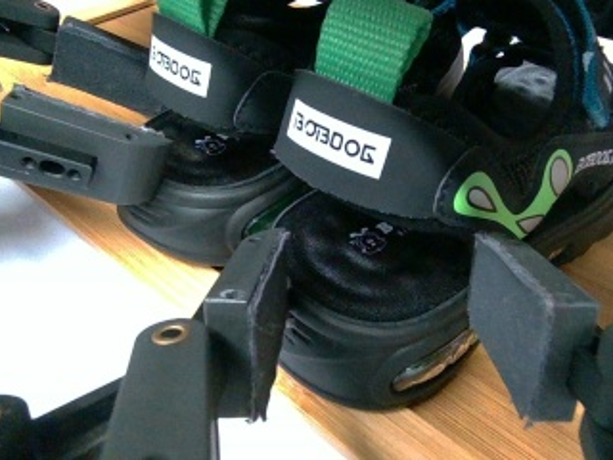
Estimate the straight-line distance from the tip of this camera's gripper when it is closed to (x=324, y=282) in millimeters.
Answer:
22

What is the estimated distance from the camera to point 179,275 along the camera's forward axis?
0.15 metres

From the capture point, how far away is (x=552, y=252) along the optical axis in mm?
125

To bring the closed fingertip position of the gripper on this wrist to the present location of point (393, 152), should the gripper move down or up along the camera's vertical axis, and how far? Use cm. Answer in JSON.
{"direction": "up", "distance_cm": 2.2}

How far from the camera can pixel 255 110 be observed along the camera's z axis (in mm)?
121

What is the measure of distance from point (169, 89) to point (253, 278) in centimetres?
7.0

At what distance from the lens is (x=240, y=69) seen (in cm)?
11.4

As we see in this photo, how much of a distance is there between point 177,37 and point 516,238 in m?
0.10

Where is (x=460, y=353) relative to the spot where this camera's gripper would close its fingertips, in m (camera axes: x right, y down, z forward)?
(0.028, 0.030, 0.009)

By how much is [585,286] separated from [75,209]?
0.20 metres

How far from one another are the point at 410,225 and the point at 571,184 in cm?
5.9

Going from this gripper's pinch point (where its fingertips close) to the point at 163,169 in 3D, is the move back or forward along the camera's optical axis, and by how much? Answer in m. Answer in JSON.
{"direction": "forward", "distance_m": 0.025}

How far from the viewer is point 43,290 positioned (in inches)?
6.37

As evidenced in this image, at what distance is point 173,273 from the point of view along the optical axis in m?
0.15

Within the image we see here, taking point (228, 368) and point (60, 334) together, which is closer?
point (228, 368)

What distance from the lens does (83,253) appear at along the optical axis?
17.2 centimetres

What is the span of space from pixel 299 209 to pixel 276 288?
39 mm

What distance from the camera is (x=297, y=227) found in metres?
0.11

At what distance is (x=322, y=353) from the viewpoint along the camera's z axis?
0.331 feet

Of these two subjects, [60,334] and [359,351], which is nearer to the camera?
[359,351]

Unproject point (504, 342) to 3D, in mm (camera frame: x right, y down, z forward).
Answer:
(38, 22, 77)

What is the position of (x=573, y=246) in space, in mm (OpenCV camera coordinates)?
(91, 6, 135)

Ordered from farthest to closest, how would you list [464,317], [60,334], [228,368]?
[60,334] → [464,317] → [228,368]

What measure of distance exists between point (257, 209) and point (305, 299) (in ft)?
0.18

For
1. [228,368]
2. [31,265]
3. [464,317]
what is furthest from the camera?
[31,265]

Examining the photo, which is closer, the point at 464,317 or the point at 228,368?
the point at 228,368

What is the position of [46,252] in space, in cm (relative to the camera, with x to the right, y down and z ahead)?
(-10.3, 0.9, 17.4)
